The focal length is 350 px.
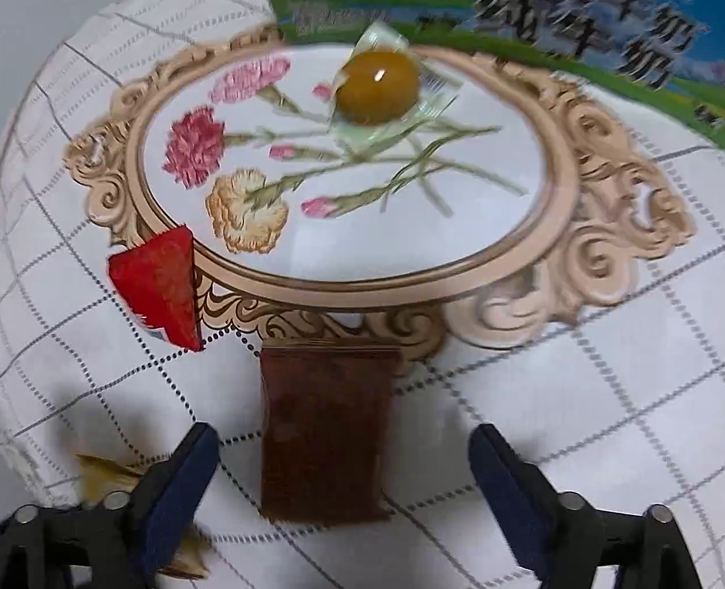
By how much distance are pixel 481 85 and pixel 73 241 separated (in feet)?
0.88

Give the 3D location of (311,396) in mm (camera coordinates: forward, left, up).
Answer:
(151, 22, -45)

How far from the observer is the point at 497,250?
14.0 cm

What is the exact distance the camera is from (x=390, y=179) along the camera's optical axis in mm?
151

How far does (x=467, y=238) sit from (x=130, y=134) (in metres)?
0.21

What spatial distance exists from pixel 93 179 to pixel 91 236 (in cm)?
4.1

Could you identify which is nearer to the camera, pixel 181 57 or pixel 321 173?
pixel 321 173

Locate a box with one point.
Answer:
[575,40]

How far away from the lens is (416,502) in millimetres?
138

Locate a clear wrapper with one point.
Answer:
[380,89]

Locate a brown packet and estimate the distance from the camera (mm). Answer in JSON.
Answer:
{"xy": [326, 435], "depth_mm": 148}

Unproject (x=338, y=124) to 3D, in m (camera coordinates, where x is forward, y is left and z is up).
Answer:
(0.158, 0.011, 0.083)

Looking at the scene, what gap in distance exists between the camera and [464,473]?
5.40 inches

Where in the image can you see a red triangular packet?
(160, 286)

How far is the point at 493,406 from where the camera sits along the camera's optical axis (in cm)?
13.9

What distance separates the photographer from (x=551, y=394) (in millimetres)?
134

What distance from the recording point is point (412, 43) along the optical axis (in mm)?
154

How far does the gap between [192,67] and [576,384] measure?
0.28 m

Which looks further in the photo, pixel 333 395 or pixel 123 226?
pixel 123 226

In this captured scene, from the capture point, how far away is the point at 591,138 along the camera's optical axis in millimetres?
137
